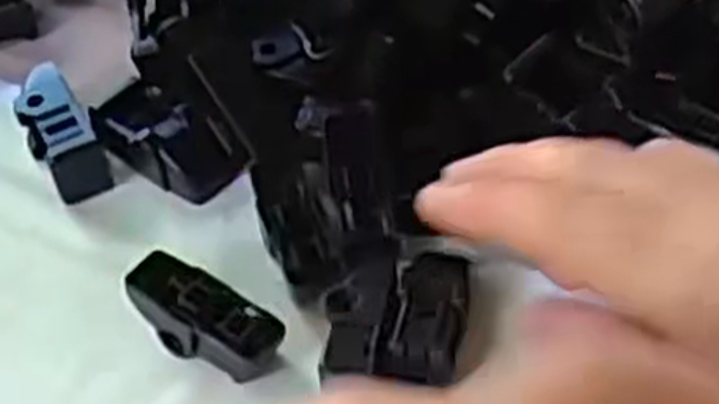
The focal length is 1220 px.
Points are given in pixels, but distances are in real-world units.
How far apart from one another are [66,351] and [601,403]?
18.3 cm

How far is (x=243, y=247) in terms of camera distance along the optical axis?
0.367 metres

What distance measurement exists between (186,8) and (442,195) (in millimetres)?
141

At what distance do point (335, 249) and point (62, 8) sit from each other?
0.174m

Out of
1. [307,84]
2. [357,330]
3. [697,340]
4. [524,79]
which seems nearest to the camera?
[697,340]

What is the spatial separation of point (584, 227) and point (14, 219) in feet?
0.648

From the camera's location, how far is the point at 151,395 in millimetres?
335

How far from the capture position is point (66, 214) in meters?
0.384

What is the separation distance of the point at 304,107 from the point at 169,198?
5.2 centimetres

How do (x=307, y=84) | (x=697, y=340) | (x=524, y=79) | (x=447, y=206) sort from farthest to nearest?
(x=307, y=84)
(x=524, y=79)
(x=447, y=206)
(x=697, y=340)

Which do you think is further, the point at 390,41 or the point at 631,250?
the point at 390,41

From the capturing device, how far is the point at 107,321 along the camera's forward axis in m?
0.351

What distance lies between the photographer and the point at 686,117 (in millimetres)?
334

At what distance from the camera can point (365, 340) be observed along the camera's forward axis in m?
0.322

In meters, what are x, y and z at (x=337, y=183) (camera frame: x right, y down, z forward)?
(-0.007, -0.006, 0.359)

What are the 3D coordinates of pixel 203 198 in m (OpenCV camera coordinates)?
(-0.049, -0.001, 0.387)

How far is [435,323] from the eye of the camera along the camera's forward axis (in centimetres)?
32.7

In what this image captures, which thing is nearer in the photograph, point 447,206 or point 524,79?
point 447,206

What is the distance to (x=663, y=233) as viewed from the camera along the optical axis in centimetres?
25.9

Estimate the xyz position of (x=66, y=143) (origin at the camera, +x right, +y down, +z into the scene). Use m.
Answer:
(-0.091, -0.018, 0.377)

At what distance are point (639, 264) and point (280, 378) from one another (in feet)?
0.388

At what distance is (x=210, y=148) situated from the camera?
1.268 ft

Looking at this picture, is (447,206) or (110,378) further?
(110,378)
